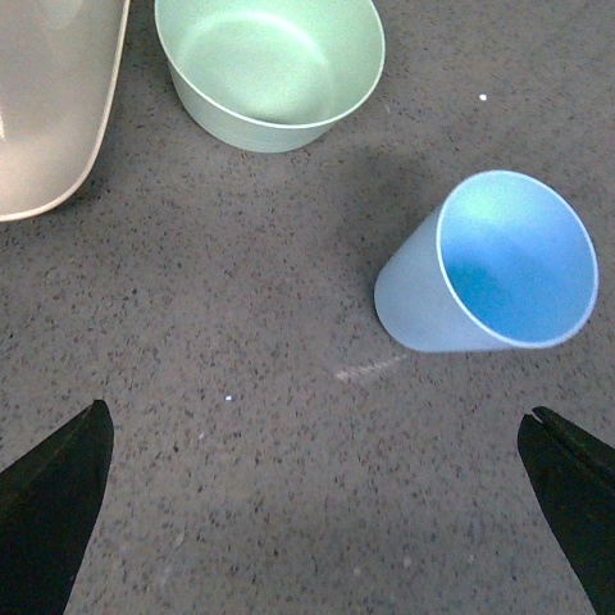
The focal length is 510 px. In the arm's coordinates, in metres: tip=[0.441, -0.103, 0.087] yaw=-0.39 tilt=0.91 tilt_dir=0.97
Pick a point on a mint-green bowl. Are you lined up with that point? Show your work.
Mint-green bowl: at (268, 71)
Going straight down, the gripper lands at: (191, 469)
Offset right in the image ~ 0.026 m
Offset up in the image ~ 0.226 m
Image right, in the arm's axes = (cos(yaw), sin(yaw)) = (cos(-0.39), sin(-0.39)) = (0.925, -0.380)
Image up, in the arm's axes = (-sin(yaw), cos(yaw)) = (0.380, 0.925)
Move = offset right * image right + offset up * image up = 0.026 * (0.925, -0.380) + 0.226 * (0.380, 0.925) = (0.110, 0.199) m
Target = tip + move = (0.441, -0.103) + (0.110, 0.199) = (0.551, 0.096) m
Length of the move = sqrt(0.110**2 + 0.199**2) = 0.227 m
Lined up (within 0.02 m)? 0.227 >= 0.02, so no
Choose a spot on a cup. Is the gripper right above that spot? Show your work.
Cup: at (495, 274)
Going straight down, the gripper lands at: (191, 469)
Offset right in the image ~ 0.140 m
Offset up in the image ~ 0.098 m
Image right, in the arm's axes = (cos(yaw), sin(yaw)) = (cos(-0.39), sin(-0.39)) = (0.925, -0.380)
Image up, in the arm's axes = (-sin(yaw), cos(yaw)) = (0.380, 0.925)
Move = offset right * image right + offset up * image up = 0.140 * (0.925, -0.380) + 0.098 * (0.380, 0.925) = (0.167, 0.037) m
Target = tip + move = (0.441, -0.103) + (0.167, 0.037) = (0.608, -0.066) m
Length of the move = sqrt(0.167**2 + 0.037**2) = 0.171 m
Lined up (within 0.02 m)? 0.171 >= 0.02, so no
